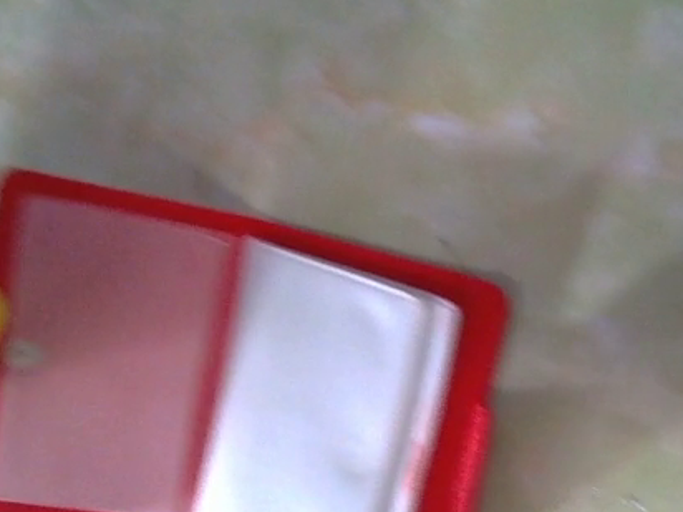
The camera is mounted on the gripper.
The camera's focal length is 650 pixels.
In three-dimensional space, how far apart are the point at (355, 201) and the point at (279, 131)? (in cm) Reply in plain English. The segment joining the point at (355, 201) and the point at (279, 131) has a length of 3.6 centimeters.
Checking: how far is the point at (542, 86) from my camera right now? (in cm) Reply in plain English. Measured from the camera, the point at (542, 86) is 15.4 centimeters away.
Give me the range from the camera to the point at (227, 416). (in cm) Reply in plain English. The depth of the point at (227, 416) is 20.5 centimeters.
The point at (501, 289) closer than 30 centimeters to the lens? Yes.
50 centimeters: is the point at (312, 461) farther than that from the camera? No.
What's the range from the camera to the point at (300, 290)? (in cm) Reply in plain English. The point at (300, 290) has a depth from the camera of 19.0 centimeters.
